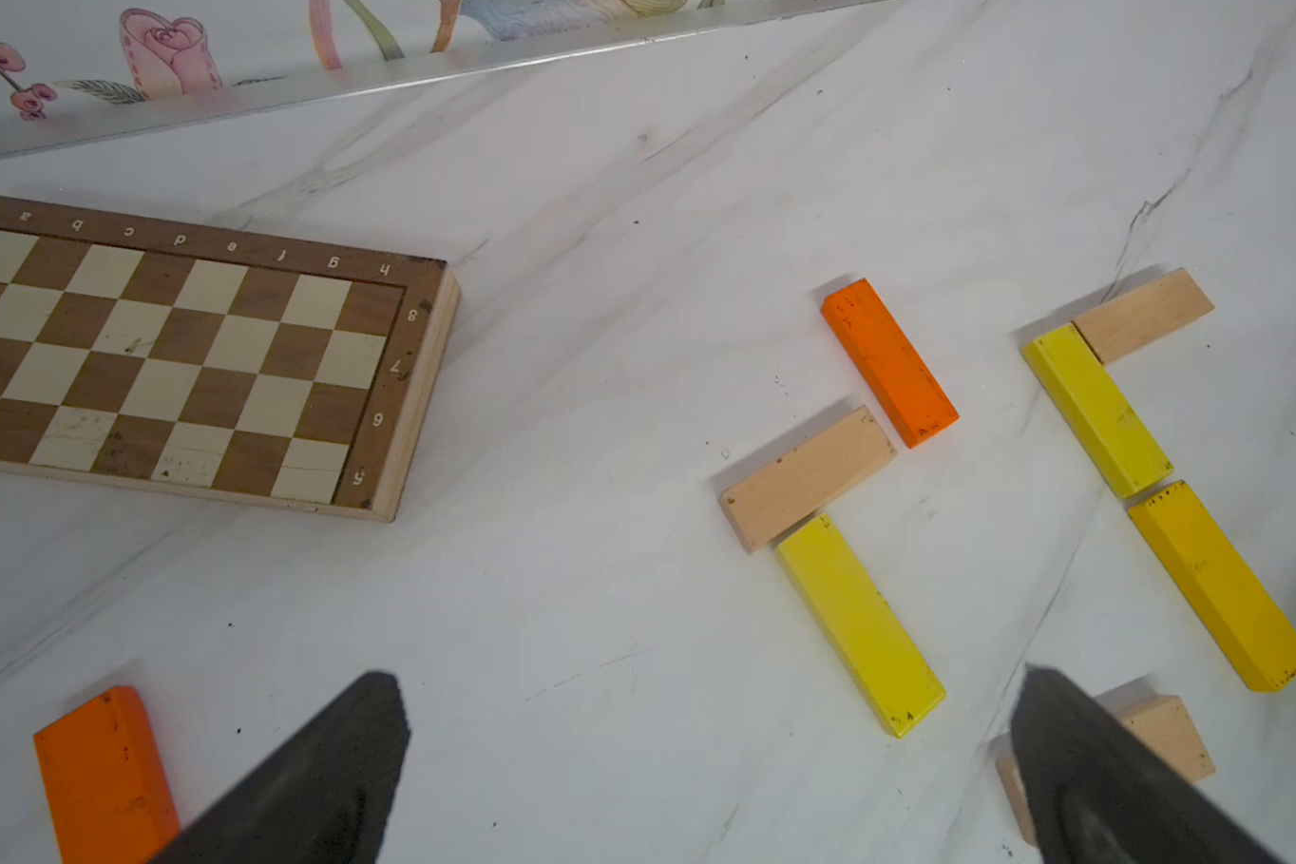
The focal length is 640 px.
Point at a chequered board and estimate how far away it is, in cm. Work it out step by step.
Position in the image: (85, 344)
Edges: (115, 479), (151, 221)
Size in pixels = sqrt((151 - 115)**2 + (479 - 221)**2) = 260 px
Actual size ~ 12.3 cm
Depth = focal length * actual size / size in pixels = 640 * 12.3 / 260 = 30.3 cm
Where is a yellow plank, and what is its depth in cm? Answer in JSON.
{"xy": [876, 649], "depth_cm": 28.4}
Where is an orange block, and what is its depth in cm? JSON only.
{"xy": [97, 752], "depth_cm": 24.4}
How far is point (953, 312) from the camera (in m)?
0.376
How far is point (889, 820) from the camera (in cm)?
27.0
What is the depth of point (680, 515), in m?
0.315
